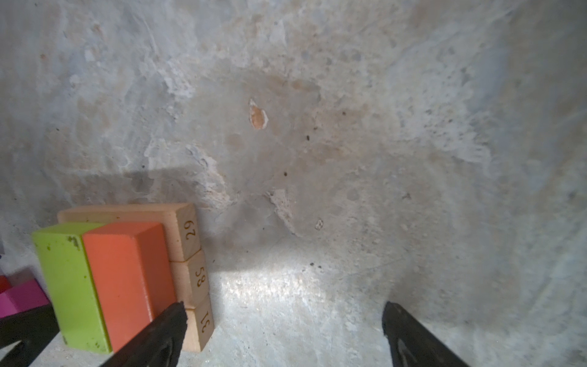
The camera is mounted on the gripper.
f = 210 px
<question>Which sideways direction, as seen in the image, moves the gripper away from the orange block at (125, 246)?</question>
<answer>Right</answer>
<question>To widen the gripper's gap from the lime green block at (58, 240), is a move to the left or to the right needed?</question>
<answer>Right</answer>
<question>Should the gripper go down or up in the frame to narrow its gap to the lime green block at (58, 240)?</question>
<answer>Up</answer>
